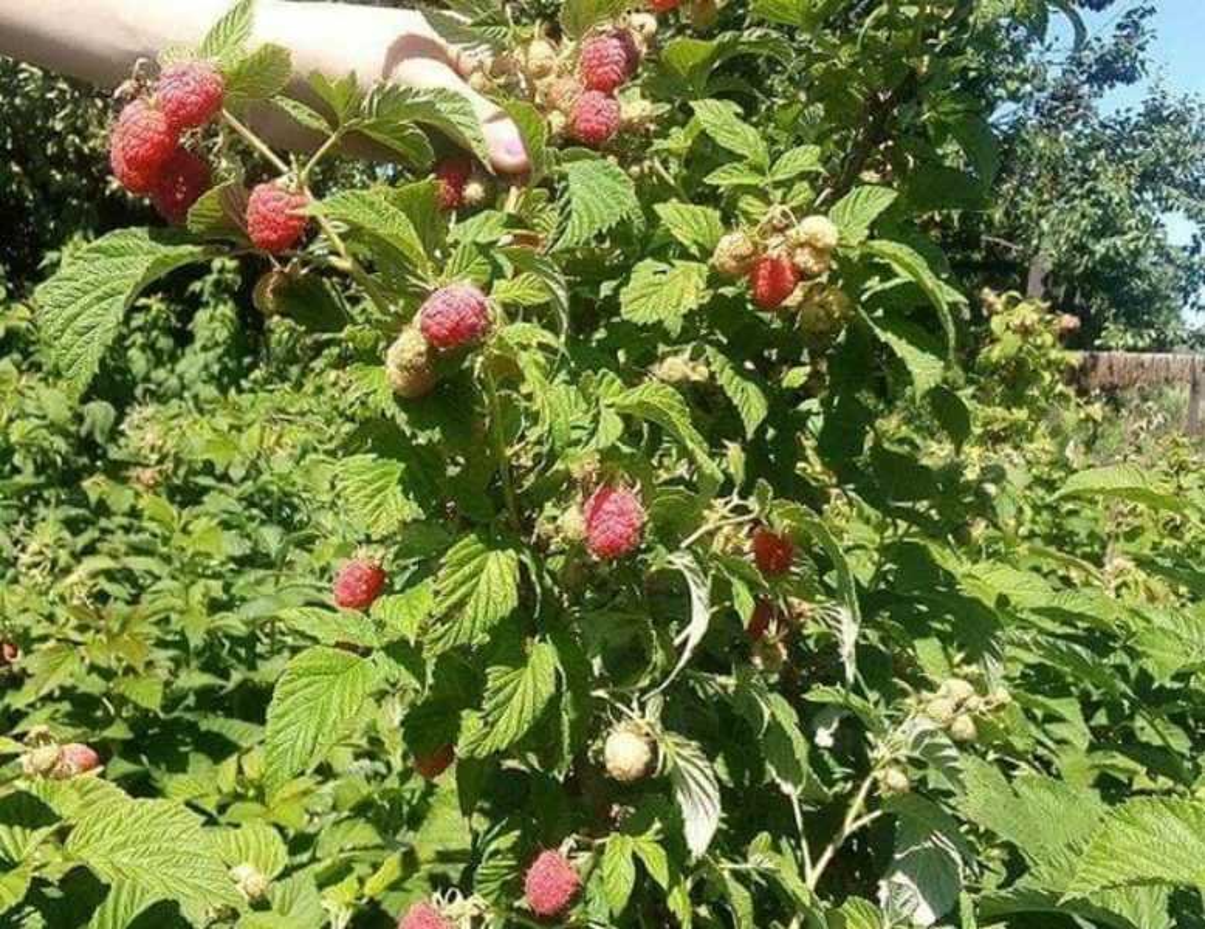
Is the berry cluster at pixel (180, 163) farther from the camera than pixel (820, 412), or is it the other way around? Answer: pixel (820, 412)
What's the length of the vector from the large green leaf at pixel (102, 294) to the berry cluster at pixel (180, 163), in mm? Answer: Estimated: 48 mm.
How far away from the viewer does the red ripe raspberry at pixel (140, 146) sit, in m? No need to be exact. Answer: Its depth is about 0.64 m.
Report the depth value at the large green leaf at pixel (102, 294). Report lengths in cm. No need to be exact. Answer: Looks like 64 cm.
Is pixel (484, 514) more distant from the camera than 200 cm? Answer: no
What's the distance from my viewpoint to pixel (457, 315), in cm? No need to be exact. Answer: Somewhere near 63 cm.
